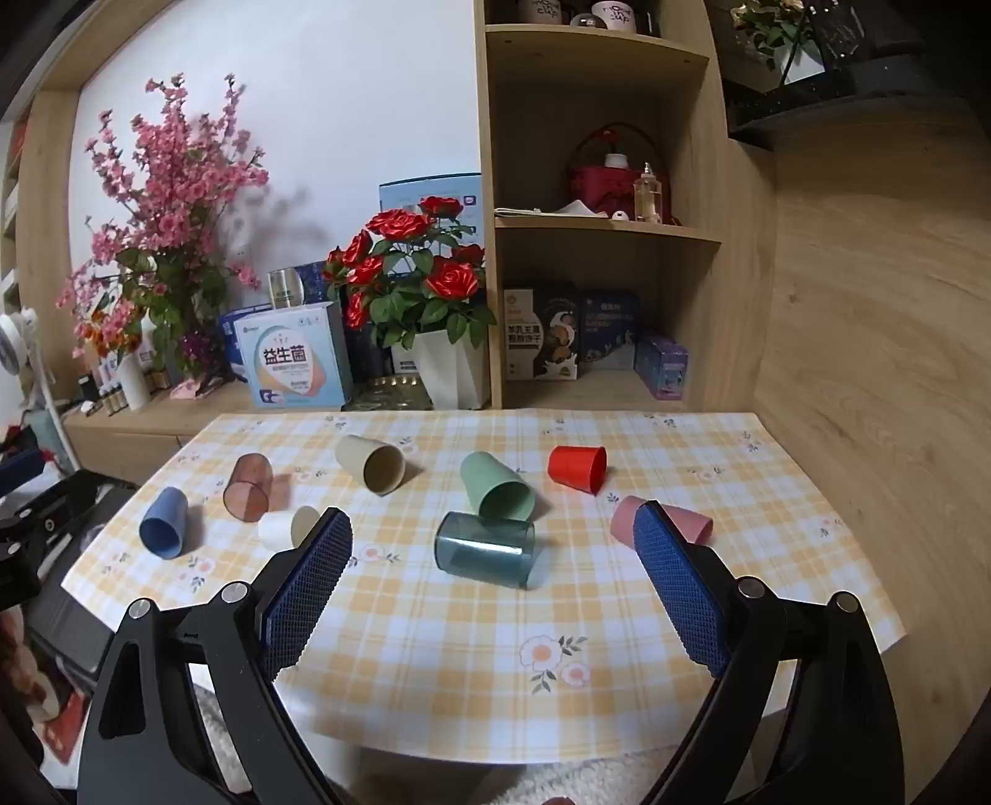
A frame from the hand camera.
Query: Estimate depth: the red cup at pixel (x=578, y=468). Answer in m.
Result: The depth is 0.482 metres.
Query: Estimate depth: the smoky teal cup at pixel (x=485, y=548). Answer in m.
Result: The depth is 0.350 metres.
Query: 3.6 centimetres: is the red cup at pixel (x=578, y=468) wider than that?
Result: yes
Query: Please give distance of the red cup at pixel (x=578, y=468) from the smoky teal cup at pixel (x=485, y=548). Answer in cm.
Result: It's about 18.6 centimetres.
